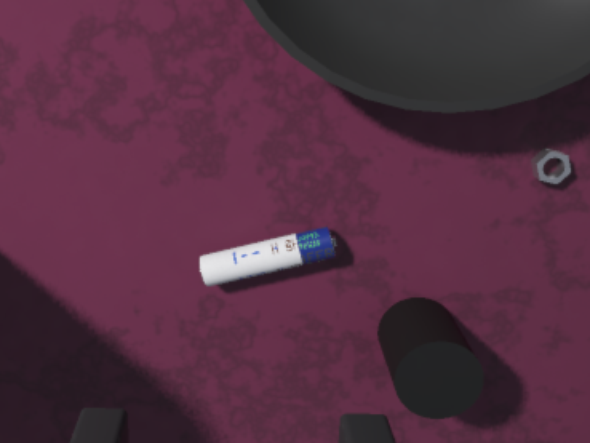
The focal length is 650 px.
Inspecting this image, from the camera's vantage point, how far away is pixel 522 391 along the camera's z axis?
0.811ft

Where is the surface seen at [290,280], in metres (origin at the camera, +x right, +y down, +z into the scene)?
(-0.002, 0.020, 0.229)

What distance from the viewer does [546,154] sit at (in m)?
0.214

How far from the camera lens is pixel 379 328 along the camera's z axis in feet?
0.767

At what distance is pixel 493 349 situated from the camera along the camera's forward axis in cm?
24.1

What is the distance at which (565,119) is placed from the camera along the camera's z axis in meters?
0.215

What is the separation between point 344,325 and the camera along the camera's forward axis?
9.28 inches

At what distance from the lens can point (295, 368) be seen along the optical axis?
241 mm

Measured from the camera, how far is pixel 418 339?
20.9 centimetres
